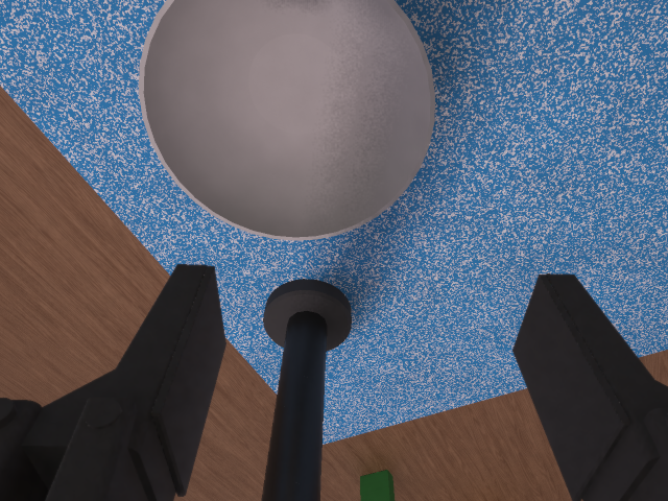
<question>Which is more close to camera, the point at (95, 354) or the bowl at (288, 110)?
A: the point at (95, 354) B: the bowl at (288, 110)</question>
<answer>B: the bowl at (288, 110)</answer>
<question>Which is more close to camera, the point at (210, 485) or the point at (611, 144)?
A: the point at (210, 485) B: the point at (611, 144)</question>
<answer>B: the point at (611, 144)</answer>
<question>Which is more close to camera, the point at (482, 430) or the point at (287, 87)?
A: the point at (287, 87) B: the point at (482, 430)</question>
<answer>A: the point at (287, 87)</answer>
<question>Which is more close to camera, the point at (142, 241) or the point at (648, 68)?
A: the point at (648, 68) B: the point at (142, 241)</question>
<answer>A: the point at (648, 68)</answer>
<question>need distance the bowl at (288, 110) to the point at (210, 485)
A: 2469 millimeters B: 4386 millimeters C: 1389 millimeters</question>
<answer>A: 2469 millimeters</answer>
